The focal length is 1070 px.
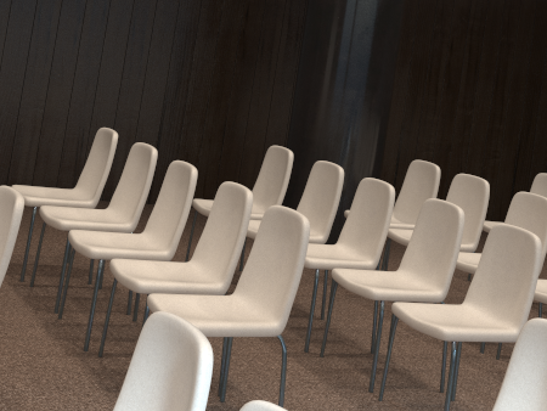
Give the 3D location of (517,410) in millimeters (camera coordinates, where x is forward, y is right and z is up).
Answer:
(3425, 728, -593)

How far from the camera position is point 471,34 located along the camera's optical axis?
10.9m

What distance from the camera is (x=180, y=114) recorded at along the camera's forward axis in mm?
9642

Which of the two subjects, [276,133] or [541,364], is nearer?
[541,364]

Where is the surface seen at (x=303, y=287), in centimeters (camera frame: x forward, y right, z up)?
(744, 20, -53)

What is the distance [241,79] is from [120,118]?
1.20 metres

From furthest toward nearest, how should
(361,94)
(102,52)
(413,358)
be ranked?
(102,52)
(361,94)
(413,358)

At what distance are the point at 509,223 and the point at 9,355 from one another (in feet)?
10.9

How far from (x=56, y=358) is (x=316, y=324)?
1854 millimetres

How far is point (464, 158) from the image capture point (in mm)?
11192

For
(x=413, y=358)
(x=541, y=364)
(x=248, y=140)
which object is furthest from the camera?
(x=248, y=140)

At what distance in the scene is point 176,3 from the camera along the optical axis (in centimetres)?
940

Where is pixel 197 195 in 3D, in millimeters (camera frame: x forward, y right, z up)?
(9881, -689, 100)

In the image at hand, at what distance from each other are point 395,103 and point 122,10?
3.02 meters

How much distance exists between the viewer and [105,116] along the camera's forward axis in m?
9.32

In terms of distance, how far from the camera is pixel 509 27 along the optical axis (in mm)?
11146

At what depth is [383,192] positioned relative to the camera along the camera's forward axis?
245 inches

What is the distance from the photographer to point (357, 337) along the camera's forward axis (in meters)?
6.42

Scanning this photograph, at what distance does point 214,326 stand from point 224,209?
40.2 inches

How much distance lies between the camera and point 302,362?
5.76 m

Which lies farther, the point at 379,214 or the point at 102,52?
the point at 102,52

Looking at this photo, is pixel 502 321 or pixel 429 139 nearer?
pixel 502 321

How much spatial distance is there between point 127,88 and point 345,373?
4416 millimetres
